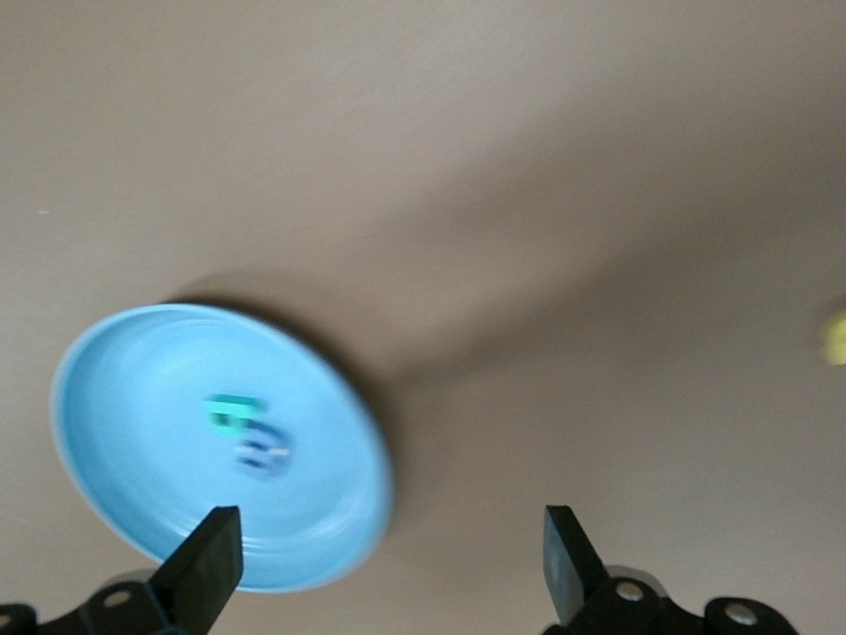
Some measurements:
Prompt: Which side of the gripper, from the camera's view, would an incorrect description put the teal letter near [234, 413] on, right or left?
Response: right

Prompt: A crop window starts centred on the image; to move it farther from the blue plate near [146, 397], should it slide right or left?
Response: right

